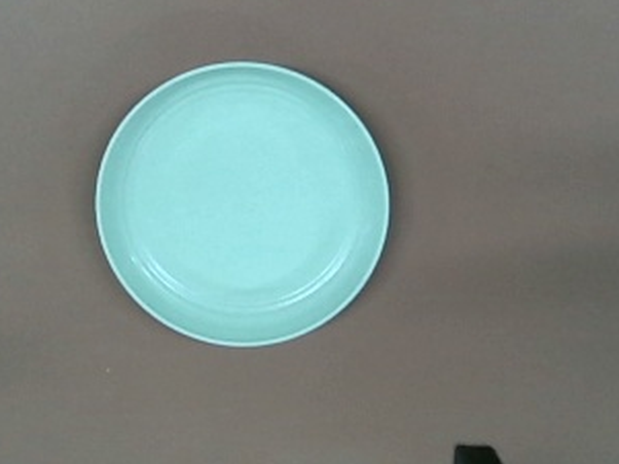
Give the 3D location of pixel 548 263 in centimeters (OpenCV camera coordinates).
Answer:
(17.0, 2.2, 57.7)

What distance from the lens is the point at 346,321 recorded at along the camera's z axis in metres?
0.587

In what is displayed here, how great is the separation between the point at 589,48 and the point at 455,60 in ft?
0.297

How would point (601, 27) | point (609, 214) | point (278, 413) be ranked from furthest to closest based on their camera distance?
point (278, 413) > point (609, 214) > point (601, 27)

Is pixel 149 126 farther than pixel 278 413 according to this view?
No

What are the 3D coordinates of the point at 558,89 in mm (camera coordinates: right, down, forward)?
(169, -98, 543)

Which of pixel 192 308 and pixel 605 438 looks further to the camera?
pixel 605 438

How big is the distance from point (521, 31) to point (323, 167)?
6.35 inches

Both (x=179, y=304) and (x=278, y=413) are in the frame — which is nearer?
(x=179, y=304)

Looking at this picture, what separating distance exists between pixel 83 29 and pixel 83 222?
0.136 meters

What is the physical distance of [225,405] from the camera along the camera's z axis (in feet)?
1.985

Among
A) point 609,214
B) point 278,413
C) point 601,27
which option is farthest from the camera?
point 278,413

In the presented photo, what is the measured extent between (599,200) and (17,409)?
0.455 m

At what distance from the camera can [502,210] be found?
0.566 m

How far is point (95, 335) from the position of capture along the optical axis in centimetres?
58.9

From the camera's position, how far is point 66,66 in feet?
1.750

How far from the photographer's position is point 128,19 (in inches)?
20.68

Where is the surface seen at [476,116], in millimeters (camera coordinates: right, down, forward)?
(114, -80, 547)

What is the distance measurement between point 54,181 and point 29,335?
0.120m

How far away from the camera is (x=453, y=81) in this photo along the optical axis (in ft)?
1.774

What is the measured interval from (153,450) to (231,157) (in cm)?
23.8

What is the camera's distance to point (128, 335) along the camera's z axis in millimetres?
589

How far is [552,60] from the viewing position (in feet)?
1.765
